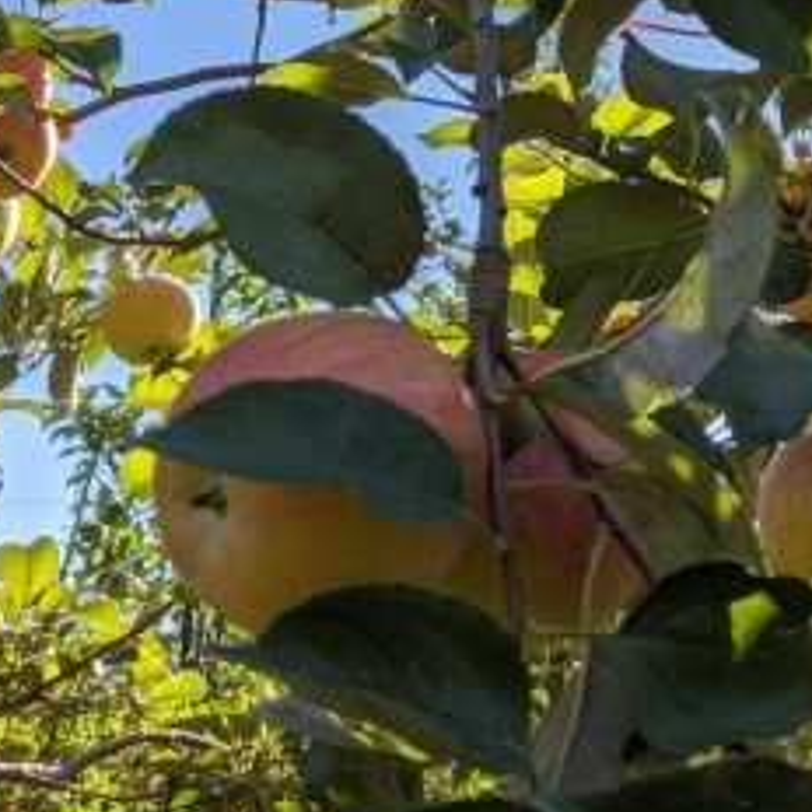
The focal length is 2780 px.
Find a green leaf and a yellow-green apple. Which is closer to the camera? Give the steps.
Green leaf: at (320, 446), depth ≈ 61.0 cm
Yellow-green apple: at (316, 519), depth ≈ 68.5 cm
Comparison: 61.0 < 68.5
Closer: green leaf
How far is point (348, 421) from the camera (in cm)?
61.5
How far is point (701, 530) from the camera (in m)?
0.707
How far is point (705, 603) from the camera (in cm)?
63.0
